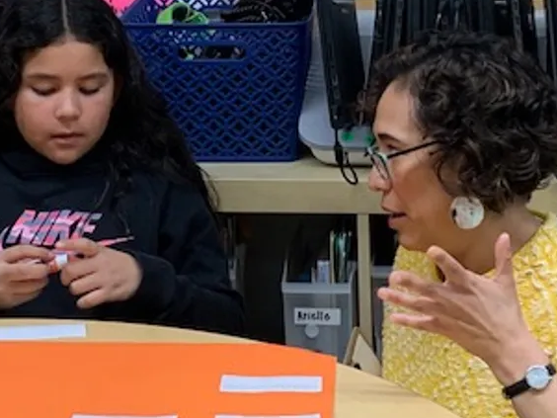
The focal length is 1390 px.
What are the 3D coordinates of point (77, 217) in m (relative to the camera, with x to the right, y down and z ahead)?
(-0.28, 0.01, 1.92)

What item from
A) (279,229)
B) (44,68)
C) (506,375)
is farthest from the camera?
(279,229)

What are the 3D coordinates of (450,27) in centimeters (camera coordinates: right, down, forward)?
(25, -27, 205)

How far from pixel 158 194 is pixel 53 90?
0.70 ft

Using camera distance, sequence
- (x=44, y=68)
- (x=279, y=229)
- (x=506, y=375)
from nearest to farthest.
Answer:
(x=506, y=375) < (x=44, y=68) < (x=279, y=229)

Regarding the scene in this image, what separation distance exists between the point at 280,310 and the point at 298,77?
57 centimetres

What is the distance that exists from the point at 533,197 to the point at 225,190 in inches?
17.7

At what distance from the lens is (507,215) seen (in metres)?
1.47

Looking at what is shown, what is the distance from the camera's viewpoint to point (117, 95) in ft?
6.50

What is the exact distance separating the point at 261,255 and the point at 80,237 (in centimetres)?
71

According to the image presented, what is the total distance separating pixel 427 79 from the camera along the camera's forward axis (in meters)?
1.47

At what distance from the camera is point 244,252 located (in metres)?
2.49

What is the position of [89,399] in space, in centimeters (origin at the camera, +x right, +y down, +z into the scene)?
(-19, 19, 138)

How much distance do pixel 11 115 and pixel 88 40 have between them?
0.52 ft

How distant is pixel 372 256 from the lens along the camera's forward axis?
7.43ft

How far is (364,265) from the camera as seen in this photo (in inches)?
85.3

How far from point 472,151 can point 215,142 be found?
790 millimetres

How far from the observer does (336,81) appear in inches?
80.6

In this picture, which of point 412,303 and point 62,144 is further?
point 62,144

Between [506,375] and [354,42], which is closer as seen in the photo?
[506,375]

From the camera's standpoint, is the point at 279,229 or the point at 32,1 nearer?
the point at 32,1

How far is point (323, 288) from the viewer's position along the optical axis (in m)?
2.17

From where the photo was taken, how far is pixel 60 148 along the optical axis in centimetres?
192
